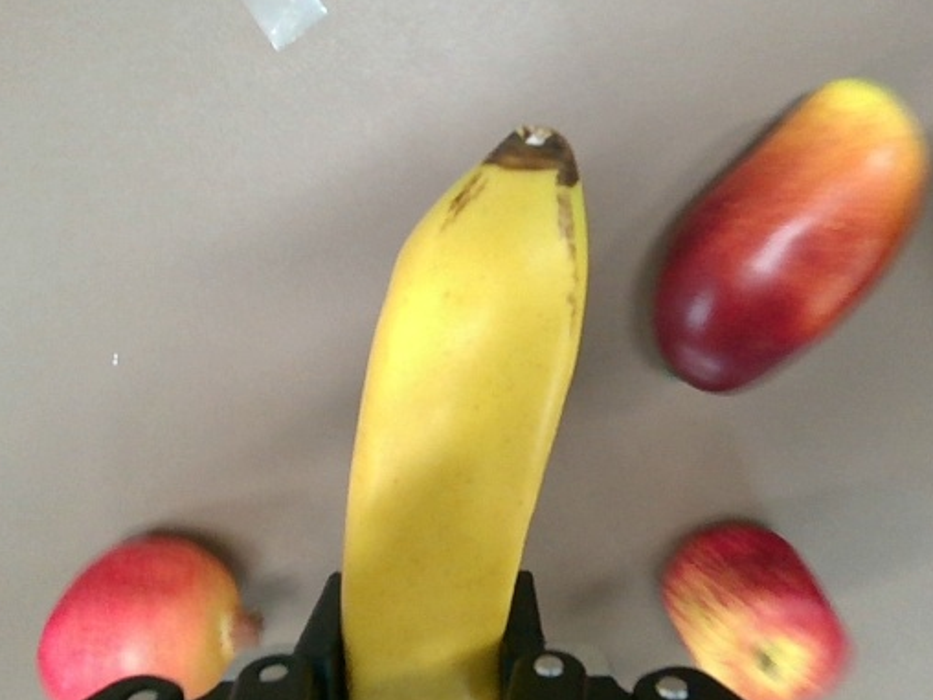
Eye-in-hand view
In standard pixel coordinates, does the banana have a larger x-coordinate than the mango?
no
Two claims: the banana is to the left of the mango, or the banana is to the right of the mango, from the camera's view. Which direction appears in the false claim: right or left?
right
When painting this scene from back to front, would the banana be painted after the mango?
yes
